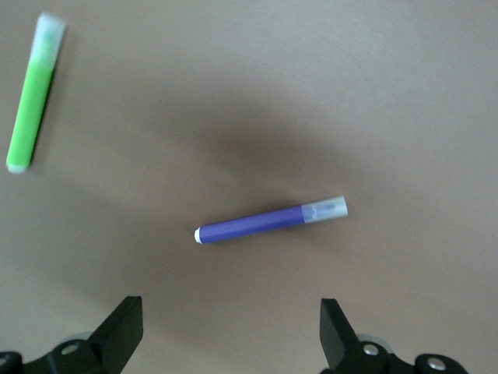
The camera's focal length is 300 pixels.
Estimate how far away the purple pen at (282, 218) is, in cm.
25.7
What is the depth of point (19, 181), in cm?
27.5
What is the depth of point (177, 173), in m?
0.254
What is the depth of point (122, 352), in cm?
12.8
